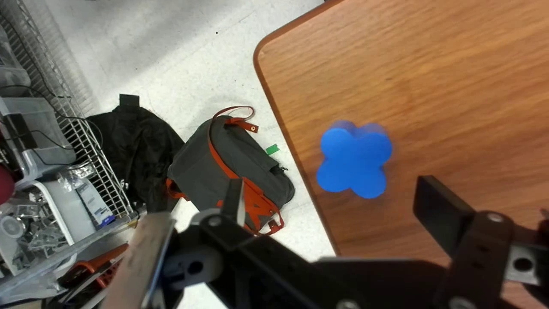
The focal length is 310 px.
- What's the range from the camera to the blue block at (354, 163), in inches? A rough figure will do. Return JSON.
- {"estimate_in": 7}
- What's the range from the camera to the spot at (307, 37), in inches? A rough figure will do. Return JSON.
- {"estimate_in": 8}
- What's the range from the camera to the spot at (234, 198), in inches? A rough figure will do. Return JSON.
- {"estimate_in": 5}
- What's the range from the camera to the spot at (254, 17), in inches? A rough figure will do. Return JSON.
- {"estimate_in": 36}
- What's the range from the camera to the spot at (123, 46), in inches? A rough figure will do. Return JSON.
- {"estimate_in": 42}
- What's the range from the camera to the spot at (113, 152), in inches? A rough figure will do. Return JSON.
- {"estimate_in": 44}
